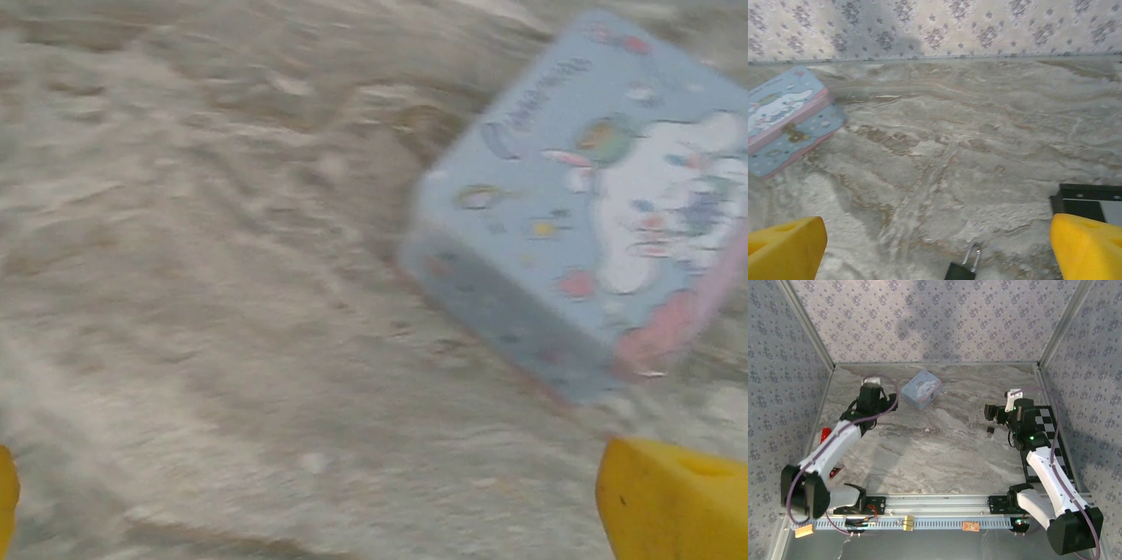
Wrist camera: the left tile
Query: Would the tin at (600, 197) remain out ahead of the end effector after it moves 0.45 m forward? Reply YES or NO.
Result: NO.
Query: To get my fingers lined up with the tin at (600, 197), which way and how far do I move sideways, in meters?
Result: 0.135 m to the right.
